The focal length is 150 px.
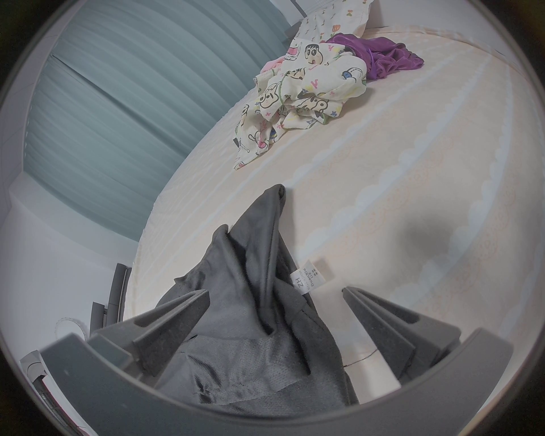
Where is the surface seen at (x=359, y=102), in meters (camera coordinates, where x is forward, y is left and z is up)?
(0.163, -0.130, 0.172)

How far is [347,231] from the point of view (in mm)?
112

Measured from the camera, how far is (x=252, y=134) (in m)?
0.23

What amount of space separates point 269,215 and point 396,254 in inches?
4.40

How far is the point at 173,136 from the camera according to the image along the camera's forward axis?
3.750ft

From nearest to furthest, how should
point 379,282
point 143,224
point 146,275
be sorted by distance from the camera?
point 379,282 → point 146,275 → point 143,224

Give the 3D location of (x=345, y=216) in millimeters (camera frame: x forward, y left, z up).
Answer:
(118, -63, 2)

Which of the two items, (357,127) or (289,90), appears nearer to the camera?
(357,127)

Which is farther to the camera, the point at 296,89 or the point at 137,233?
the point at 137,233

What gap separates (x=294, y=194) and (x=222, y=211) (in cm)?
13.7

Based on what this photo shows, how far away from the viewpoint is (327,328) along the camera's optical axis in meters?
0.09

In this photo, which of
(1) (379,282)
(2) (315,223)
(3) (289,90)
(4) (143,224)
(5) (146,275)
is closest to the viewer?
(1) (379,282)

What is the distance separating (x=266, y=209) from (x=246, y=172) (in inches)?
5.19

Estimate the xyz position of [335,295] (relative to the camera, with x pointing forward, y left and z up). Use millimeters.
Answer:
(95, -47, -56)

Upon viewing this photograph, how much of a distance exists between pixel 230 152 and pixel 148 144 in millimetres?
1444

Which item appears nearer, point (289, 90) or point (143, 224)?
point (289, 90)

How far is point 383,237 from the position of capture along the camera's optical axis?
3.63 inches

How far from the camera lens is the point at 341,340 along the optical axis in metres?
0.08

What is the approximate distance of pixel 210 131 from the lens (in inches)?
35.17

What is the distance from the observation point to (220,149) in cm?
43.8

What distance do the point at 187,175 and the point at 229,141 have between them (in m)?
0.31

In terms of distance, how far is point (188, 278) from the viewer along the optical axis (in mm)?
197

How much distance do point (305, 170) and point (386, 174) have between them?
89 mm
